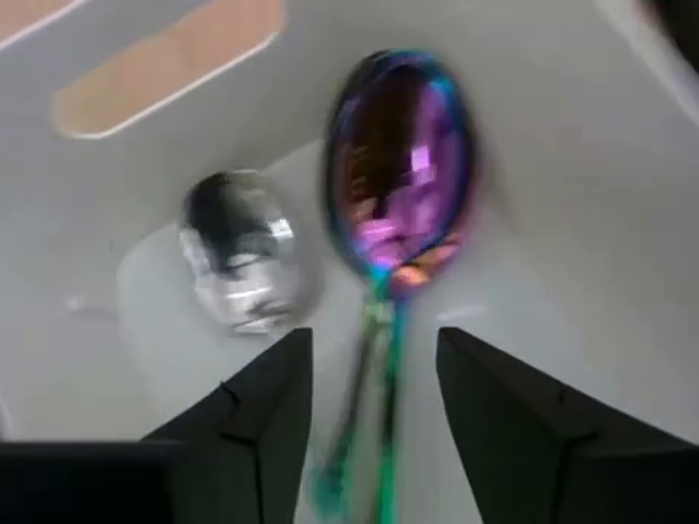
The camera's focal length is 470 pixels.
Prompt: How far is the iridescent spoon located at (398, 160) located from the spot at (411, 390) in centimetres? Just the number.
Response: 6.5

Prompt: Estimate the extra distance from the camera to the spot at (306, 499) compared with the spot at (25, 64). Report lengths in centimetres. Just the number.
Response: 4.3

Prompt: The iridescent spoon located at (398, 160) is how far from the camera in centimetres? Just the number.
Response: 12.7

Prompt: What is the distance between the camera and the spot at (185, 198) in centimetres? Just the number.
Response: 13.4

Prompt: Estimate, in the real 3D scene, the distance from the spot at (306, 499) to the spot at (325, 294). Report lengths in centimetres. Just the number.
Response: 5.9

